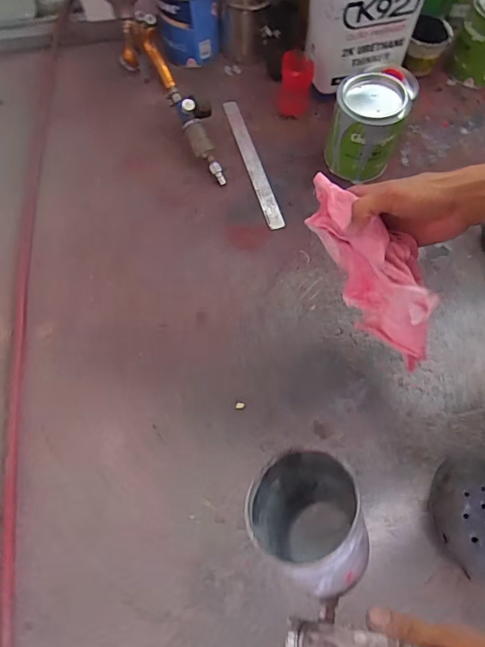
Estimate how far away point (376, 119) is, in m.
0.650
